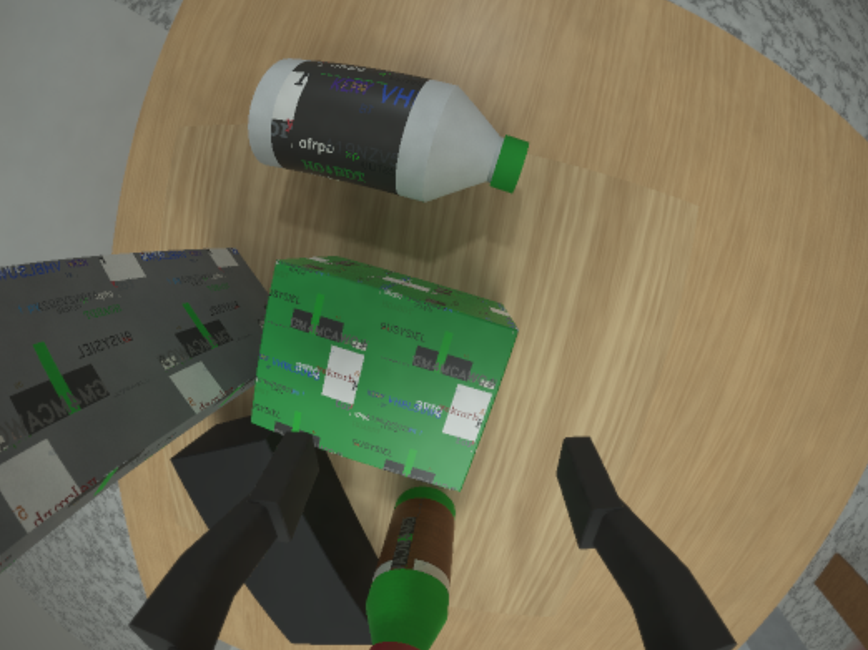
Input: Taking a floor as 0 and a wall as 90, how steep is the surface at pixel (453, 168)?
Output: About 51°
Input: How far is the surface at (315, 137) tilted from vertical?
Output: About 59°
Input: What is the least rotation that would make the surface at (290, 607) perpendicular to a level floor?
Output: About 90°
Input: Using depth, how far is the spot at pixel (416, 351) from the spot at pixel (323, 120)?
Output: About 12.0 centimeters
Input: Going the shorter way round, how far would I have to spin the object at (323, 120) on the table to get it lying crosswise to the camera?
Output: About 17°
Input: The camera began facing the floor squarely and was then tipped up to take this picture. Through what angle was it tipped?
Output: About 12°
